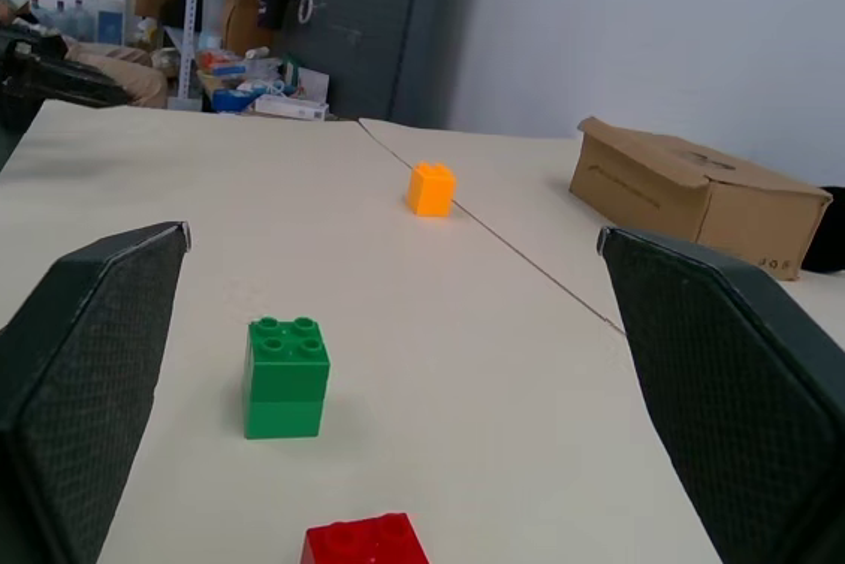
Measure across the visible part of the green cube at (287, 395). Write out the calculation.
Real size ~ 4.7 cm
Edge pixels: (287, 322), (287, 437)
Apparent size = 437 - 322 = 115 px
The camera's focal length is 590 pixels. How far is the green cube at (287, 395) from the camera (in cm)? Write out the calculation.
Depth = focal length * real size / apparent size = 590 * 4.7 / 115 = 24.1 cm
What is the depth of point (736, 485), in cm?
6.6
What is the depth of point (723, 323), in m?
0.069
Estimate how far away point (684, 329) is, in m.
0.077
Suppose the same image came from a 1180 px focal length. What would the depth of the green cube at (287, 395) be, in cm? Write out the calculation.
Depth = focal length * real size / apparent size = 1180 * 4.7 / 115 = 48.2 cm
